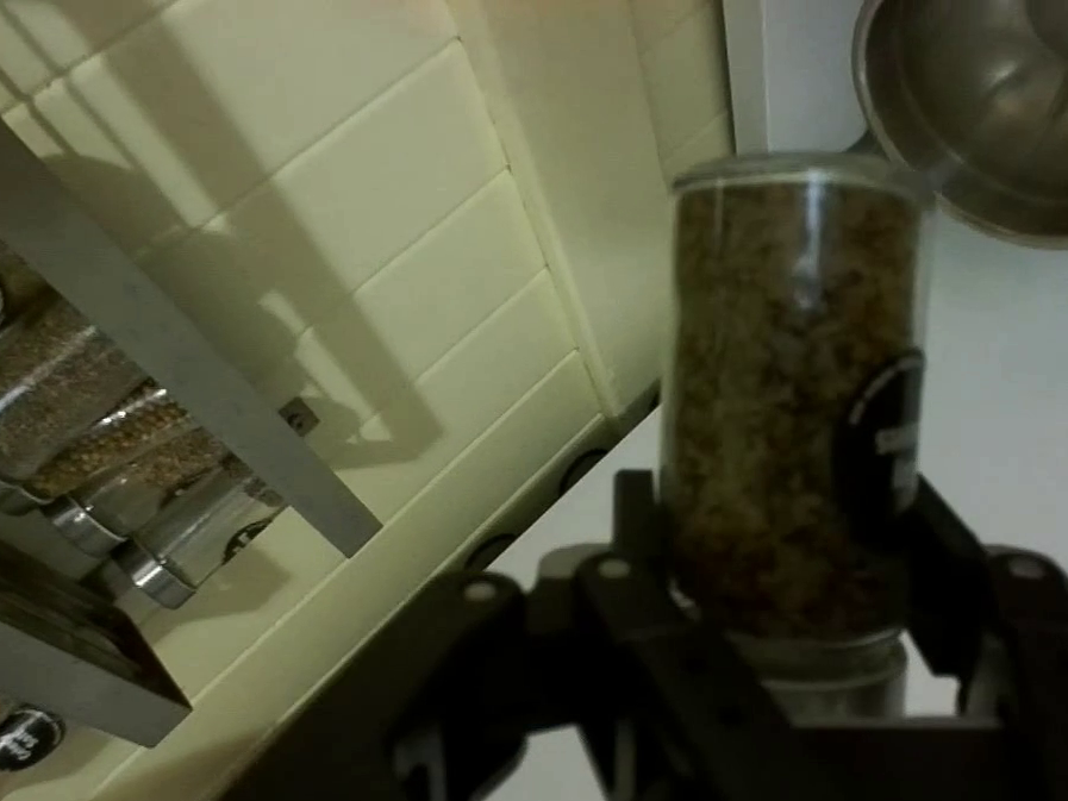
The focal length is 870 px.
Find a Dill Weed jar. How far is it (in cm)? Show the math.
Position in the image: (792, 385)
Opposite edges: (663, 430), (915, 443)
Apparent span = √((915 - 663)² + (443 - 430)²) = 252 px
True span ≈ 4.1 cm
Depth = focal length · true span / apparent span = 870 · 4.1 / 252 = 14.2 cm
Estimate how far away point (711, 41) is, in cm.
57.3
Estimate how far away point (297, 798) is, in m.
0.083
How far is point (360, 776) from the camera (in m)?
0.086
